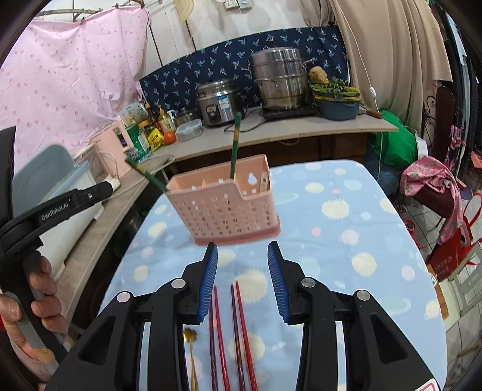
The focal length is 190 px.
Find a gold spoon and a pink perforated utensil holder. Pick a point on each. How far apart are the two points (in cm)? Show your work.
Gold spoon: pixel (190, 335), depth ≈ 23.2 cm
Pink perforated utensil holder: pixel (223, 210), depth ≈ 32.3 cm
Offset across the image ≈ 20.3 cm
Depth offset = 32.3 - 23.2 = 9.1 cm
Distance = √(offset across the image² + depth offset²) = √(20.3² + 9.1²) = 22.2 cm
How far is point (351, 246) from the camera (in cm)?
28.7
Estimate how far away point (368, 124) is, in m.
0.635
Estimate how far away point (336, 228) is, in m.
0.330
